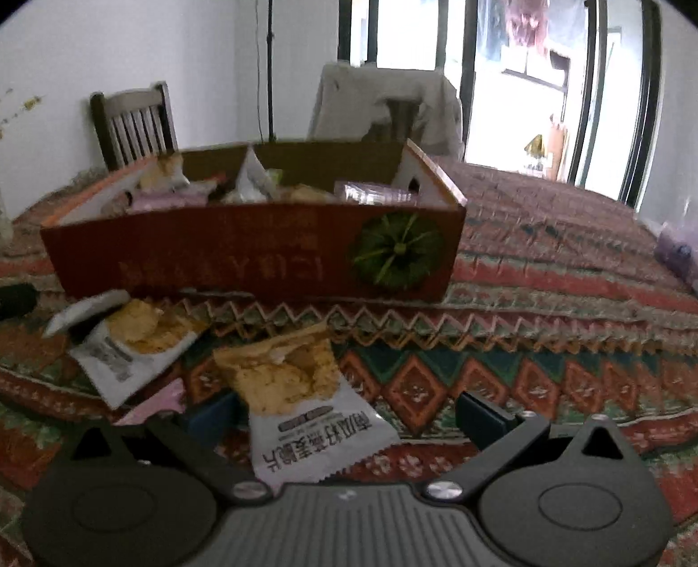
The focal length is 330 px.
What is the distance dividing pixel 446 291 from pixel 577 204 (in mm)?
441

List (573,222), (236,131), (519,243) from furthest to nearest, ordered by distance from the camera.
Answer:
(236,131)
(573,222)
(519,243)

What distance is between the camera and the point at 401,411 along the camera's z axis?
151mm

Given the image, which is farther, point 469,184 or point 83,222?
point 469,184

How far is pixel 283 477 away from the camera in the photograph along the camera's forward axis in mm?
118

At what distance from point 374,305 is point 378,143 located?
0.785 feet

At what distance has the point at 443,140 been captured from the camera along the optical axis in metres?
1.039

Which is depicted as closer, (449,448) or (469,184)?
(449,448)

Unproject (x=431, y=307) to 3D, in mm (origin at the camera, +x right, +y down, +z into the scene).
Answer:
(56, 16, 221)

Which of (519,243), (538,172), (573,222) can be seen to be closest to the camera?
(519,243)

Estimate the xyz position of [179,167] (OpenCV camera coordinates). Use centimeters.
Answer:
(-17.1, -12.2, 29.5)

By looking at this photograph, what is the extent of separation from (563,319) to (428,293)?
109 mm

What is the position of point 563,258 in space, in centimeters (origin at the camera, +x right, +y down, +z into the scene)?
(22.4, -3.1, 29.8)

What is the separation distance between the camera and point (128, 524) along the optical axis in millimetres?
35

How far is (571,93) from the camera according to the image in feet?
8.742

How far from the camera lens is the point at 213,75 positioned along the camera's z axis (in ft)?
4.412

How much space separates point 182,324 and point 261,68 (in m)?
1.754

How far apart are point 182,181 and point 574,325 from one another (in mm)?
358

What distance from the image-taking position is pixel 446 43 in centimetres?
154.5

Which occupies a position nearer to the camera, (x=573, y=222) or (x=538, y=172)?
(x=573, y=222)

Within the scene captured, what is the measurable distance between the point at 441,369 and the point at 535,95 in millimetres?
3966

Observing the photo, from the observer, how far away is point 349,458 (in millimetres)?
128

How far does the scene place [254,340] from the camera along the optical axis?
0.623ft
